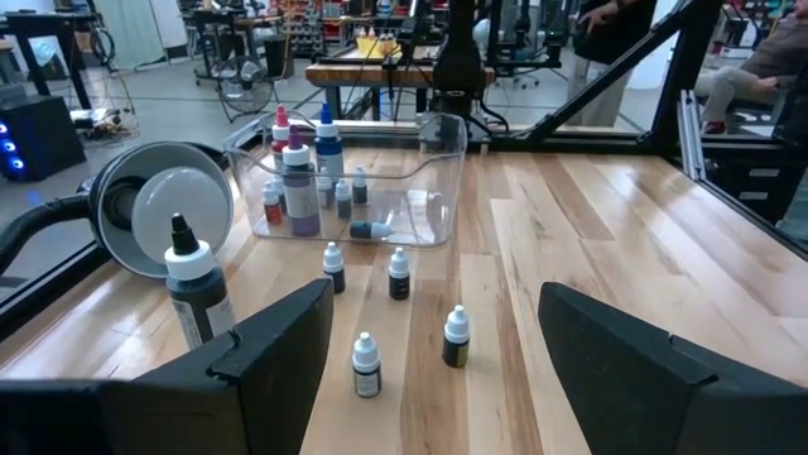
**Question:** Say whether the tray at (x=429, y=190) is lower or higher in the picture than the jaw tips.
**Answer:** higher

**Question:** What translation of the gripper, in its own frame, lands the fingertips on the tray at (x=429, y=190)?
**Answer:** 1.1 centimetres right / 4.4 centimetres down / 29.4 centimetres forward

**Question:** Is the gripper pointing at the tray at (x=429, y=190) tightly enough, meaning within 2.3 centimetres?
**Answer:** no

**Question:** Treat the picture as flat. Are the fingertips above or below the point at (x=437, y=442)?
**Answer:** above

